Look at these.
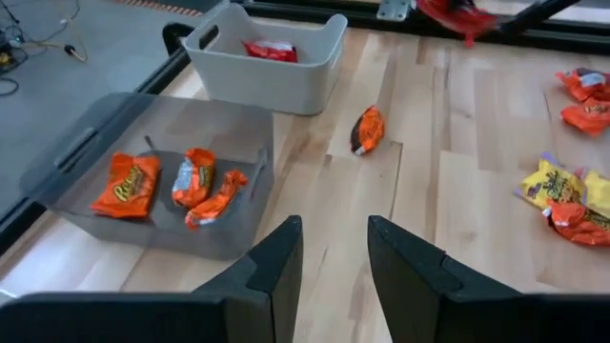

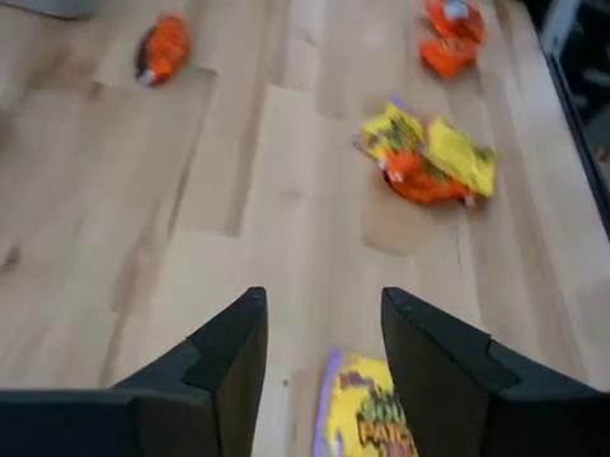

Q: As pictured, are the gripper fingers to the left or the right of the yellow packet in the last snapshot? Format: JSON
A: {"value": "left"}
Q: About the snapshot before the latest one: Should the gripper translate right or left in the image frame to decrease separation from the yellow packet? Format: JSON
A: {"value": "right"}
